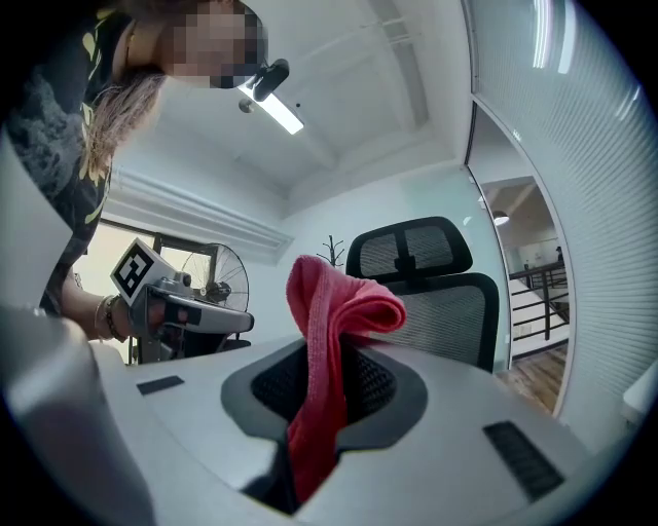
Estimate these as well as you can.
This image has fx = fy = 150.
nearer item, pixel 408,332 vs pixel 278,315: pixel 408,332
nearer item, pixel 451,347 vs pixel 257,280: pixel 451,347
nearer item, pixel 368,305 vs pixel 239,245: pixel 368,305
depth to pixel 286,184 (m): 3.03
